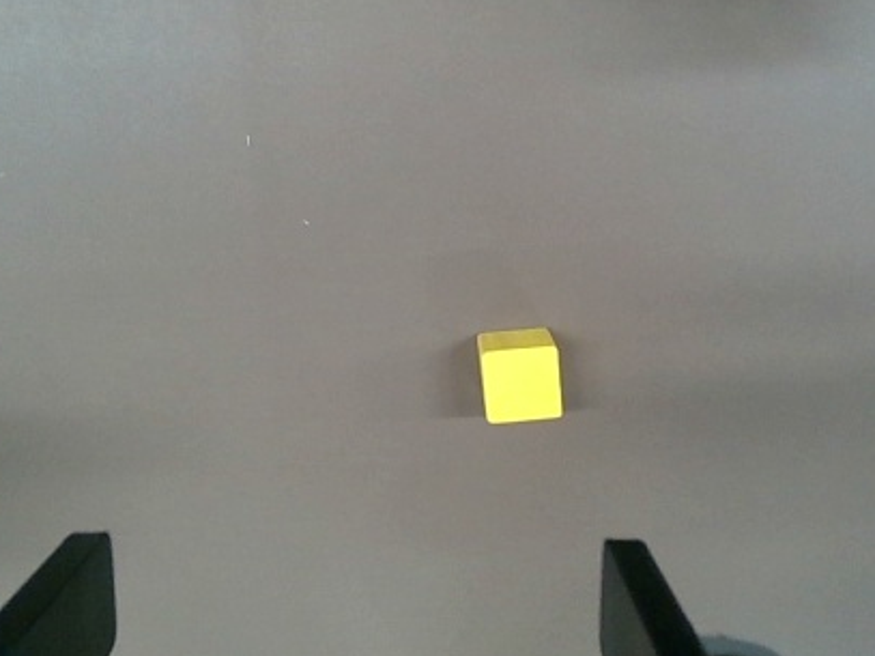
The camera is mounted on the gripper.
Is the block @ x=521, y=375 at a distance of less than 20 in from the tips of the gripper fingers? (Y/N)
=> Y.
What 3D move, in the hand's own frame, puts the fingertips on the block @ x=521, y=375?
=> 3.1 in right, 2.4 in down, 14.6 in forward.
